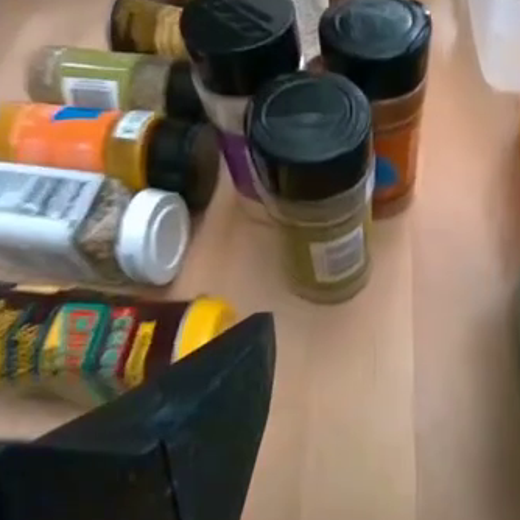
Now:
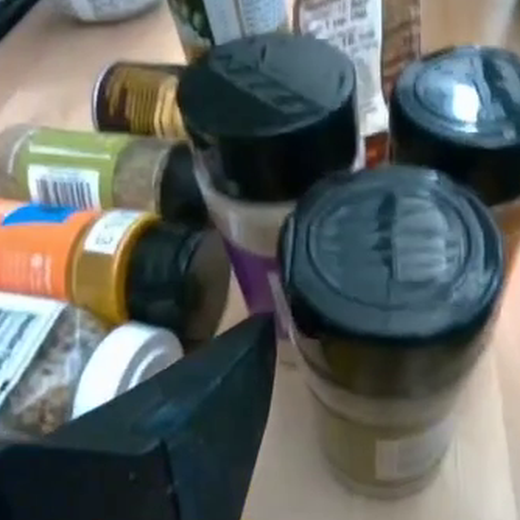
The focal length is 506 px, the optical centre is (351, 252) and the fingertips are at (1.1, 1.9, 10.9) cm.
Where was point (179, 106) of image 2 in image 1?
[181, 31]
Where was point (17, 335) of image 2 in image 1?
[76, 194]
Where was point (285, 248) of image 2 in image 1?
[249, 120]
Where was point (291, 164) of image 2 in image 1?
[253, 70]
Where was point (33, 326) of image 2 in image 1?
[85, 189]
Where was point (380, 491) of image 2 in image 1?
[321, 295]
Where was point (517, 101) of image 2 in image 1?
[401, 28]
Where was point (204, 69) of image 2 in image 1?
[197, 5]
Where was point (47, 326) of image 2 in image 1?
[94, 190]
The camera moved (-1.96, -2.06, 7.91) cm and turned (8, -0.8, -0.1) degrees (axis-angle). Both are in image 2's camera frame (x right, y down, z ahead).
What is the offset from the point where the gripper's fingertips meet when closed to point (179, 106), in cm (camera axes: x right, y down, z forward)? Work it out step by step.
Match in image 1: (181, 31)
Lens distortion: small, but the point shifts too little to triangulate reliably
Depth by eye: about 11.8 cm
Right of the camera = (x - centre x) * depth / focal length = (179 - 351) * 11.8 / 506 = -4.0 cm
Down from the camera = (y - centre y) * depth / focal length = (106 - 252) * 11.8 / 506 = -3.4 cm
From the fingertips = (right, down, depth) - fingertips = (-4.0, -3.4, 11.8) - (1.1, 1.9, 10.9) = (-5.1, -5.3, 0.9) cm
Between the fingers? no
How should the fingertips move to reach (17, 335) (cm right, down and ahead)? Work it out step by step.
Match in image 1: (76, 194)
Lens distortion: small
Corrected for the turn = (76, 194) rotated by (-8, 0.8, 0.1) degrees = (87, 265)
Shift in x = 87 - 17 = 70 px
Pixels from centre = 87 - 351 = -264 px
Depth = (focal length * move right - pixels from centre * move ahead) / shift = (506 * (-1.96) - (-264) * 7.91) / 70 = (-991.76 - (-2088.24)) / 70 = 1096.48 / 70 = 15.7 cm
Right of the camera = (x - centre x) * depth / focal length = (17 - 351) * 15.7 / 506 = -10.4 cm
Down from the camera = (y - centre y) * depth / focal length = (335 - 252) * 15.7 / 506 = 2.6 cm
From the fingertips = (right, down, depth) - fingertips = (-10.4, 2.6, 15.7) - (1.1, 1.9, 10.9) = (-11.5, 0.7, 4.8) cm
Between the fingers? no
